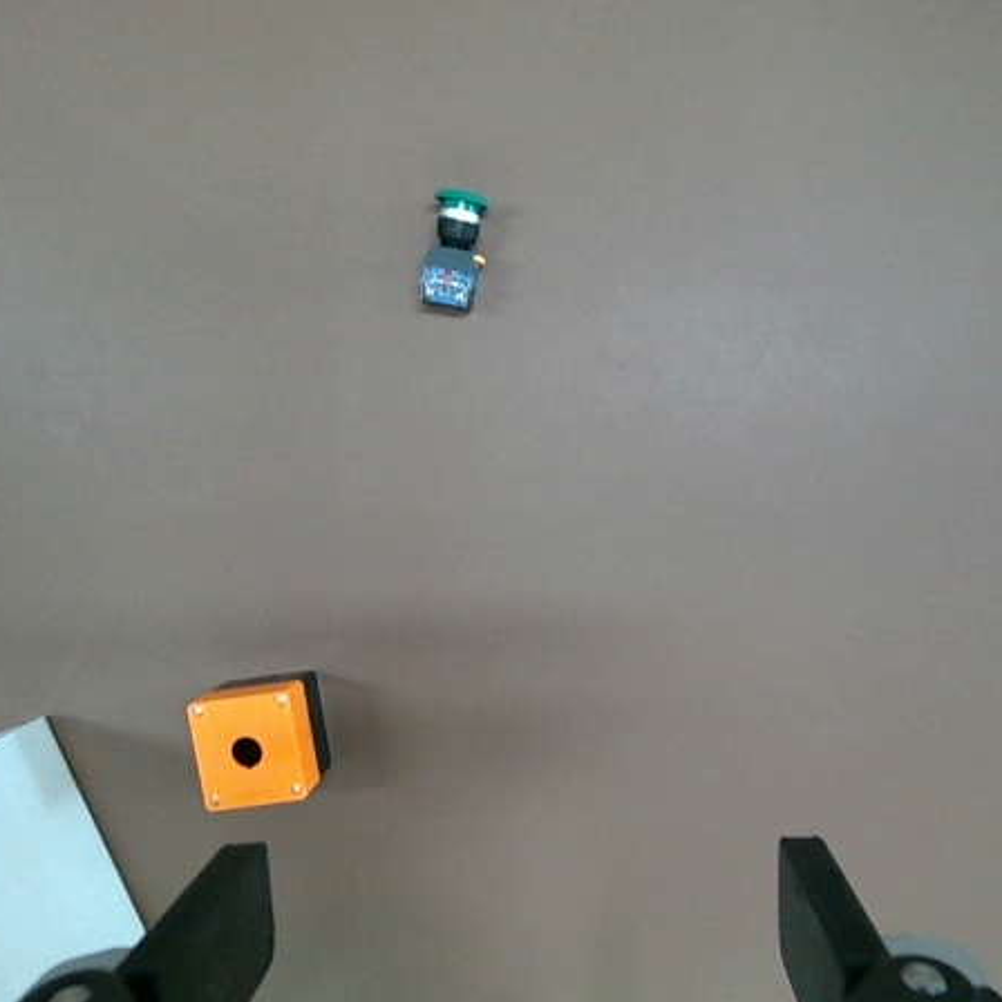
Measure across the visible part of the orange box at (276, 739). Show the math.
Real span ≈ 8.9 cm
Edges: (196, 752), (326, 731)
Span in the image = sqrt((326 - 196)^2 + (752 - 731)^2) = 132 px
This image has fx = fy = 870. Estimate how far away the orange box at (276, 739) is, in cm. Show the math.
Distance = focal length * real span / span in the image = 870 * 8.9 / 132 = 58.7 cm
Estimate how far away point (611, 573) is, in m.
0.646
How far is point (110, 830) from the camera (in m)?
0.669
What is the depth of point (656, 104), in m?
0.612
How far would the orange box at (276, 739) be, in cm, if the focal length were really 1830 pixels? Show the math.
Distance = focal length * real span / span in the image = 1830 * 8.9 / 132 = 123.4 cm
